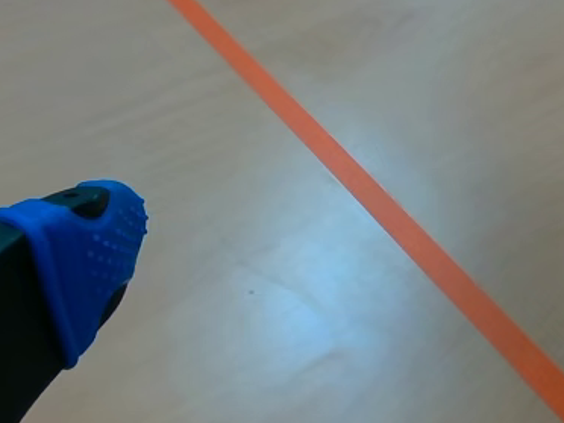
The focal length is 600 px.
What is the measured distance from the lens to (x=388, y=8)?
0.49 m

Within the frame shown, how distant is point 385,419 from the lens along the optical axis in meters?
0.30

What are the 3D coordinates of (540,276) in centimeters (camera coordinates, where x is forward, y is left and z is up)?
(33.5, -15.0, -3.8)

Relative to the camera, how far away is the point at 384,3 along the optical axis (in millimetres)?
489

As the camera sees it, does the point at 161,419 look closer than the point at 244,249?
Yes

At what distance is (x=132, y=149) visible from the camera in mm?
407

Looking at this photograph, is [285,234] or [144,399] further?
[285,234]

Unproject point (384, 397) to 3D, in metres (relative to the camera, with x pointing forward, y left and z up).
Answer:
(0.302, -0.052, -0.094)

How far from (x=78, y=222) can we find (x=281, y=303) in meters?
0.25

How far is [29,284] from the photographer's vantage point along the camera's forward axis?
86mm

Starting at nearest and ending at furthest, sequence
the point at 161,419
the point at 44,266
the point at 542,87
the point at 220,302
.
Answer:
1. the point at 44,266
2. the point at 161,419
3. the point at 220,302
4. the point at 542,87

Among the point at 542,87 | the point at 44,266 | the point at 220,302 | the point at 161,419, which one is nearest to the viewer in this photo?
the point at 44,266

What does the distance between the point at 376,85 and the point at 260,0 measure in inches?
5.46

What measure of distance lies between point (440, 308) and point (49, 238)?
0.27 m

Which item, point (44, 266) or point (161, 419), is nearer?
point (44, 266)

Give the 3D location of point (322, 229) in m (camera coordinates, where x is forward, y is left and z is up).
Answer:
(0.362, -0.025, -0.011)

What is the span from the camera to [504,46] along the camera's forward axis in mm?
452

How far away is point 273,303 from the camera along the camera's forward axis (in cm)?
33.6

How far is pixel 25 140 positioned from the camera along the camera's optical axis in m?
0.41

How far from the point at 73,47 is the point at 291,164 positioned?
0.686 feet

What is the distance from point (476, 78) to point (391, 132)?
8.8 centimetres

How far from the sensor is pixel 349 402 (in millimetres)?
301

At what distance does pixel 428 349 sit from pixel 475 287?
0.05m
